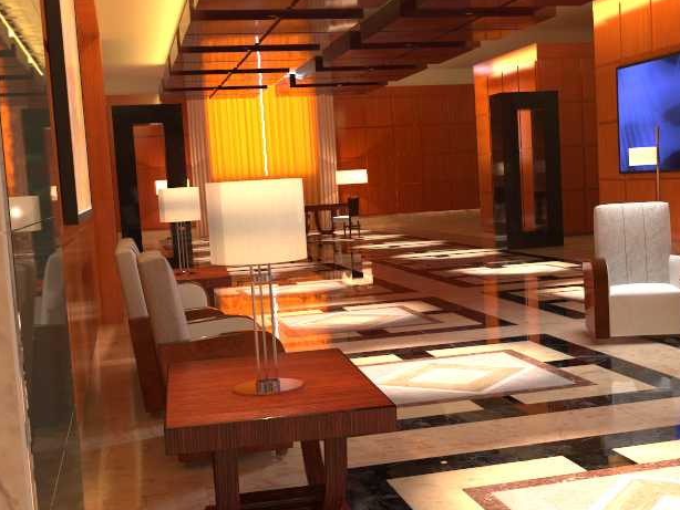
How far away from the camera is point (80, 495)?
3024 mm

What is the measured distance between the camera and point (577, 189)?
1787 centimetres

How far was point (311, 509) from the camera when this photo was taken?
11.9ft

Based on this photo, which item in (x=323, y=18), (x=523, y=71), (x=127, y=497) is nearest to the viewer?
(x=127, y=497)

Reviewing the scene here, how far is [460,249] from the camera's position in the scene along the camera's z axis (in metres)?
16.3

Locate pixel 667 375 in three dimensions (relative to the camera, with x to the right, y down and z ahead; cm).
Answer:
(193, 71, 570)

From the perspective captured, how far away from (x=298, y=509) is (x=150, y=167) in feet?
74.7

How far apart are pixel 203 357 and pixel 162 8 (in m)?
12.7

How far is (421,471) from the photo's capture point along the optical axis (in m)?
4.15

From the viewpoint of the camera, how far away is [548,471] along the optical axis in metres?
4.03

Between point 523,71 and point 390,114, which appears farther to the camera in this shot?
point 390,114

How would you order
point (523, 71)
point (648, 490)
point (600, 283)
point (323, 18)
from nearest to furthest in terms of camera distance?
point (648, 490), point (600, 283), point (323, 18), point (523, 71)

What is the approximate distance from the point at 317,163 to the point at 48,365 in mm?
24373

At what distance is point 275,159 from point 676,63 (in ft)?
51.0

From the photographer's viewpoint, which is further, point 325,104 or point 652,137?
point 325,104

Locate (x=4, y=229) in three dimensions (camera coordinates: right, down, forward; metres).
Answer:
(-0.61, -0.05, 1.81)

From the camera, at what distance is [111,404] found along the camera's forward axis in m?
5.92

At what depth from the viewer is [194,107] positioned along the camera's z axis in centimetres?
2568

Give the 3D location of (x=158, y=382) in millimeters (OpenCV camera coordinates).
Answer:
(-992, 700, 5428)

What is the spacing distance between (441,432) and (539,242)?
11.3 meters

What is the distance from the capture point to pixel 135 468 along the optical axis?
4.50 m

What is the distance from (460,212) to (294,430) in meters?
24.8

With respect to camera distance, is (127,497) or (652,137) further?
(652,137)
